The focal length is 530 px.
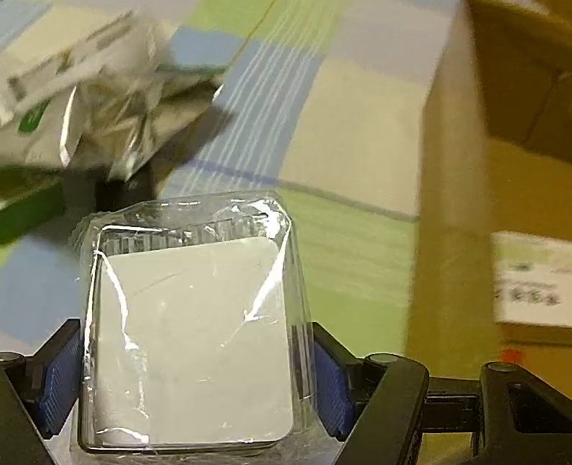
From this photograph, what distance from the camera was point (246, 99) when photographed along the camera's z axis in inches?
17.40

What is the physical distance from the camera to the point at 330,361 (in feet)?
0.370

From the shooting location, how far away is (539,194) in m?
0.422

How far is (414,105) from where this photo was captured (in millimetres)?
471

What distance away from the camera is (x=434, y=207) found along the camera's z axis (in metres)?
0.331

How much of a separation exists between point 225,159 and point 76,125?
0.126 m

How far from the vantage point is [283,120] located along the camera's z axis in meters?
0.432

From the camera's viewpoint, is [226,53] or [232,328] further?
[226,53]

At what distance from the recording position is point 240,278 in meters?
0.130

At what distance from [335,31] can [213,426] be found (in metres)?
0.485

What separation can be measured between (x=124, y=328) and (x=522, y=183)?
1.278 feet

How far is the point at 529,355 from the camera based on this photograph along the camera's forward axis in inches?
12.92

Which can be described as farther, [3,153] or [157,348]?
[3,153]

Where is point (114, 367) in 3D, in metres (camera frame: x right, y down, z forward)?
(-0.039, 0.032, 0.120)

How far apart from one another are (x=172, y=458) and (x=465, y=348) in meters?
0.133

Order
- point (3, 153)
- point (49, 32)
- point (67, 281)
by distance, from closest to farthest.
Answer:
point (3, 153)
point (67, 281)
point (49, 32)

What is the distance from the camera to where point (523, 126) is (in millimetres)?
437

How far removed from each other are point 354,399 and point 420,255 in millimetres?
254

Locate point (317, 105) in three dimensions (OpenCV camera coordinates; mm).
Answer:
(28, -106, 450)

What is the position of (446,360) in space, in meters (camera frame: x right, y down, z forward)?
(0.071, 0.055, 0.224)

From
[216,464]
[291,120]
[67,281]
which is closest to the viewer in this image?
[216,464]

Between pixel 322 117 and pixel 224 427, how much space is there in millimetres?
357

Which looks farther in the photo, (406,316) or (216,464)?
(406,316)
